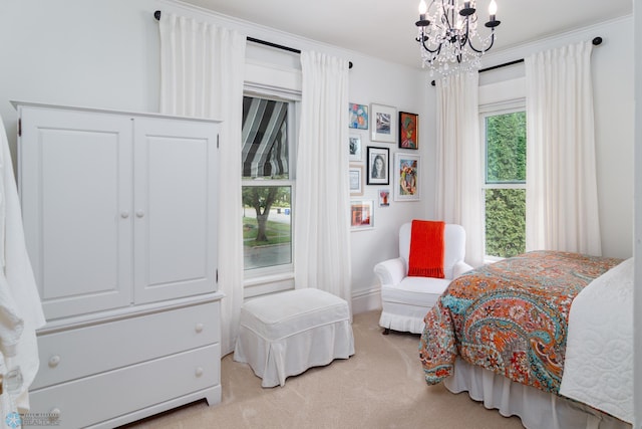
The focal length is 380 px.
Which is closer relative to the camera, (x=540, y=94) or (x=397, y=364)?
(x=397, y=364)

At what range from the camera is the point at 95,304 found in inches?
77.5

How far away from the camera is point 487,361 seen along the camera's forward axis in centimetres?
210

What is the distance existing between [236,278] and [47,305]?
1.36 meters

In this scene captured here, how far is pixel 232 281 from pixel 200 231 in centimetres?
86

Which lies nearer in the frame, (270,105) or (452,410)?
(452,410)

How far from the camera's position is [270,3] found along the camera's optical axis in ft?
9.15

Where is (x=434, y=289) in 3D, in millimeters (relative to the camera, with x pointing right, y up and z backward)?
(968, -640, -3246)

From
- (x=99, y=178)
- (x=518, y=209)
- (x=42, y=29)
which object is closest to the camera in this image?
(x=99, y=178)

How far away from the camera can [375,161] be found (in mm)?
4039

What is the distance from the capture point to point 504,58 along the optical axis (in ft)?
12.2

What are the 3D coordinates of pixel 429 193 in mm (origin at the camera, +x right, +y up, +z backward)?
(1274, 247, -4469)

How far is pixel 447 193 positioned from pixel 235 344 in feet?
8.59

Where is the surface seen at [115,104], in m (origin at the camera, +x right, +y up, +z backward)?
(-1.37, 0.73, -2.55)

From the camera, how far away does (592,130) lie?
3129 mm

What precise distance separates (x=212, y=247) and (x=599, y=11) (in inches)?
131

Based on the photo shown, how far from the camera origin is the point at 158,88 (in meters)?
2.71

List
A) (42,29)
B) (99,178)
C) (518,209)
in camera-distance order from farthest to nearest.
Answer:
(518,209), (42,29), (99,178)

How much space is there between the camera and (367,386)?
2490 mm

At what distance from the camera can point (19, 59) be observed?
7.38ft

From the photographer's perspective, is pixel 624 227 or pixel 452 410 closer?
pixel 452 410

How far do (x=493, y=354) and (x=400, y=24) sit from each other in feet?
8.46

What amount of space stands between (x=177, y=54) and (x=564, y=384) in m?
3.03
